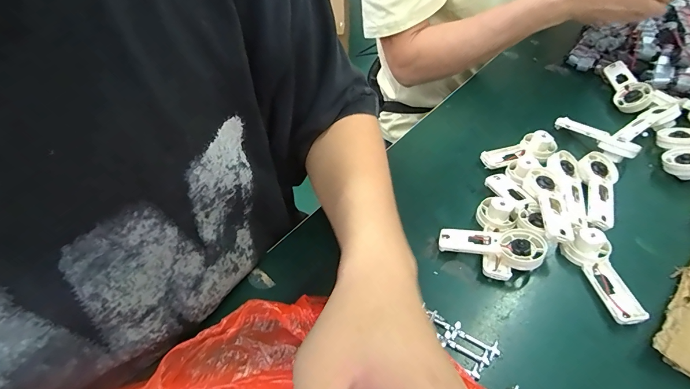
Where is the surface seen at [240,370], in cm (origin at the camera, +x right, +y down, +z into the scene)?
(-6.6, 11.1, 22.0)

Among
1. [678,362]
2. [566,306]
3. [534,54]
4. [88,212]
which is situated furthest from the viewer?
[534,54]

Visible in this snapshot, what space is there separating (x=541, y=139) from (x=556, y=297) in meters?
0.190

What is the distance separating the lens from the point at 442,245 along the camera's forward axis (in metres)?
0.342

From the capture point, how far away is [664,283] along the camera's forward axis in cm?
31.5

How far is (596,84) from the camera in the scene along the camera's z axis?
52.4 cm

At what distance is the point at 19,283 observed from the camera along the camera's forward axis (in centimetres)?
18.2

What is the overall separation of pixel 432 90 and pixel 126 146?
1.969 feet

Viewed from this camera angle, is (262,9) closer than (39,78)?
No

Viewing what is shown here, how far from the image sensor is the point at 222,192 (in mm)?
262

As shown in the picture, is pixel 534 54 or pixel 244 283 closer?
pixel 244 283

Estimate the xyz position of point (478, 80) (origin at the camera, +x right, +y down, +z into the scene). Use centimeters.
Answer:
(22.9, -19.6, 60.1)

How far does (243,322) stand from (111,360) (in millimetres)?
90

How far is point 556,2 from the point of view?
1.441 ft

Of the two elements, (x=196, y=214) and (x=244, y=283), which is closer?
(x=196, y=214)

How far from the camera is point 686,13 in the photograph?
1.601 ft

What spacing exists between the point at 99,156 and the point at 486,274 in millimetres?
311

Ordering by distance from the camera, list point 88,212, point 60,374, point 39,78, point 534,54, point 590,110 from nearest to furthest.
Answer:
point 39,78, point 88,212, point 60,374, point 590,110, point 534,54

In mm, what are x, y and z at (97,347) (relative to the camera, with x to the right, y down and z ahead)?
(-159, 98, 225)

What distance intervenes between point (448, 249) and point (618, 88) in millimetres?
375

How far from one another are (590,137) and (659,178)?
8.5cm

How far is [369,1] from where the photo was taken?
525 mm

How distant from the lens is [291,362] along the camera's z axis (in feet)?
0.760
